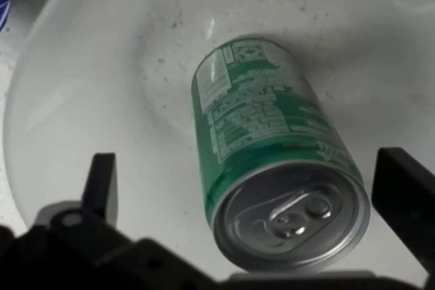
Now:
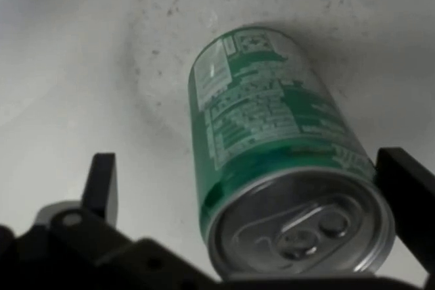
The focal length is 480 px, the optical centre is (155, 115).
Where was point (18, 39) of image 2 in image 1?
[52, 55]
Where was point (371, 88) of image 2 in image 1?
[354, 90]
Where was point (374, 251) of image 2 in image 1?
[354, 229]
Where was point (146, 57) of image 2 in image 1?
[153, 65]
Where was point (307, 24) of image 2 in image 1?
[297, 35]
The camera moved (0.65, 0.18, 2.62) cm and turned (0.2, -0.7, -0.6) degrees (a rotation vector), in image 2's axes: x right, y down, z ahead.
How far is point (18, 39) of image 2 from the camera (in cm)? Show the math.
Match in image 1: (52, 55)
Lens distortion: small
Corrected for the turn = (52, 55) rotated by (-0.2, 0.7, 0.6) degrees = (59, 56)
Parallax in x = 59 - 18 = 41 px
Pixels from centre = 59 - 155 = -96 px
Depth = (focal length * move right - pixels from centre * move ahead) / parallax = (480 * 0.65 - (-96) * 2.62) / 41 = (312 - (-251.52)) / 41 = 563.52 / 41 = 13.7 cm
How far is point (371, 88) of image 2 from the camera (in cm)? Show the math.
Match in image 1: (354, 90)
Lens distortion: small
Corrected for the turn = (354, 90) rotated by (-0.2, 0.7, 0.6) degrees = (361, 94)
Parallax in x = 361 - 371 = -10 px
Pixels from centre = 361 - 155 = 206 px
Depth = (focal length * move right - pixels from centre * move ahead) / parallax = (480 * 0.65 - 206 * 2.62) / (-10) = (312 - 539.72) / (-10) = -227.72 / (-10) = 22.8 cm
